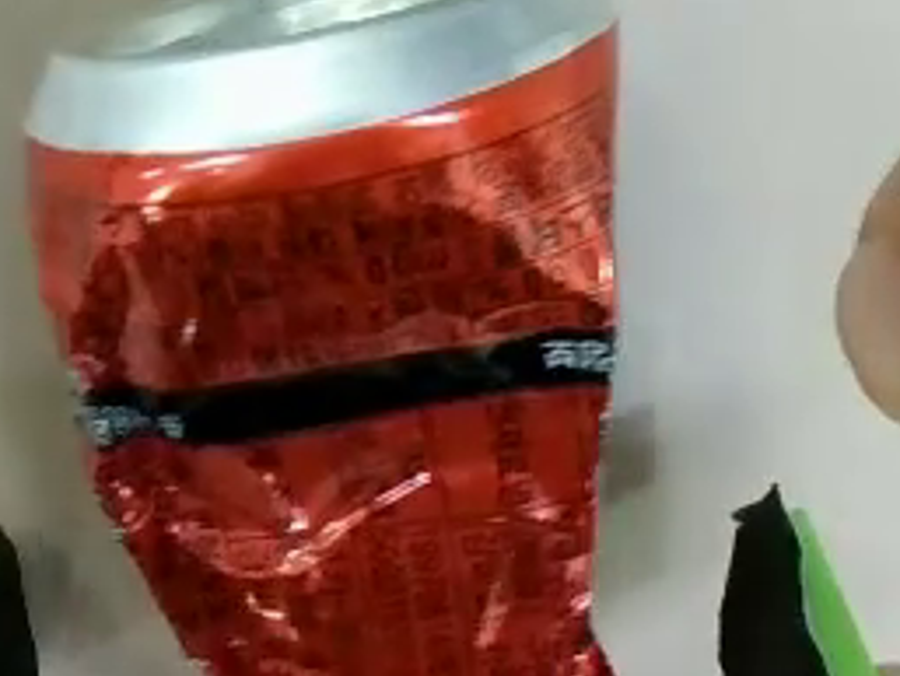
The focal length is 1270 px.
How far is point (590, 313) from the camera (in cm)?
10.5
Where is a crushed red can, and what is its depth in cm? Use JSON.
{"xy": [348, 302], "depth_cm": 10.0}
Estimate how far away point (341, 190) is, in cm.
9.7
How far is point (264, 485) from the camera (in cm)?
10.4
